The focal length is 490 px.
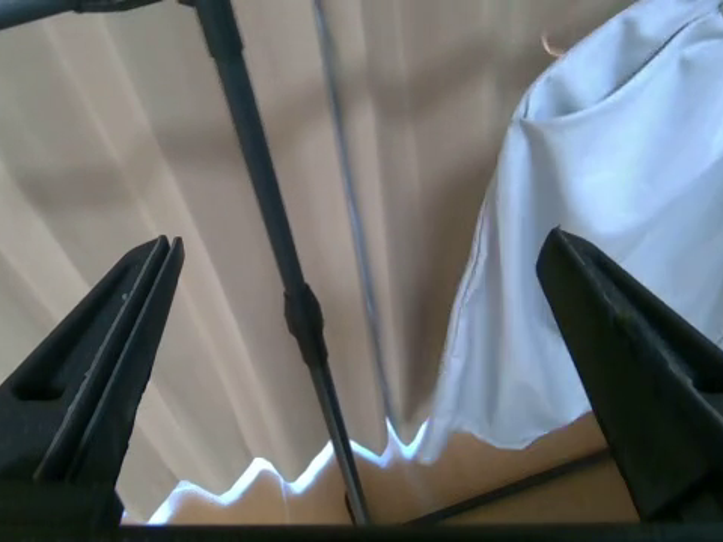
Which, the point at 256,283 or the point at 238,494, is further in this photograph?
the point at 238,494

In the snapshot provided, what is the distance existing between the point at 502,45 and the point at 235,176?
325 millimetres

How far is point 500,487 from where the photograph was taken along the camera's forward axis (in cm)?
104.3

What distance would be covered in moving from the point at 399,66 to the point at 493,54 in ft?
0.348

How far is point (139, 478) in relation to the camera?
3.007 ft

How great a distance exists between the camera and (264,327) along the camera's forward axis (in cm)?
73.1

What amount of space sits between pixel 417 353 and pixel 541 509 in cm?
44.9

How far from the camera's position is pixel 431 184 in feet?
2.047

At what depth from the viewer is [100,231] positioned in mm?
543

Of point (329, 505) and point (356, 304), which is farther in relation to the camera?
point (329, 505)

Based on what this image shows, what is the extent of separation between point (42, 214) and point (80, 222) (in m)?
0.039

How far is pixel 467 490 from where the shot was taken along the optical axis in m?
1.044

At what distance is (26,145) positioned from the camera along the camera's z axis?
45.5 centimetres

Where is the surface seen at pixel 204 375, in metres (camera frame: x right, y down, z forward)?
(-0.251, 0.166, 0.754)

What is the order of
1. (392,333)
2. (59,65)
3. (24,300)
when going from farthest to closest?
(392,333), (24,300), (59,65)

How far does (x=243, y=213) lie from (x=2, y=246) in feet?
0.905

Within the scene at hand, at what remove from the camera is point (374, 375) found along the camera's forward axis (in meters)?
0.858

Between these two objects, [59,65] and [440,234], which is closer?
[59,65]

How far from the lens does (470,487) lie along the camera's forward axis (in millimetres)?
1045

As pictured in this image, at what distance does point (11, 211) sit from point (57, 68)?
17.8 cm

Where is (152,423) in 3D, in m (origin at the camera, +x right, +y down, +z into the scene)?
(-0.355, 0.260, 0.797)

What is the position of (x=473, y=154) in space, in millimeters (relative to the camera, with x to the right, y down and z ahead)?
(138, -145, 614)

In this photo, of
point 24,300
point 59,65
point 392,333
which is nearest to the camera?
point 59,65
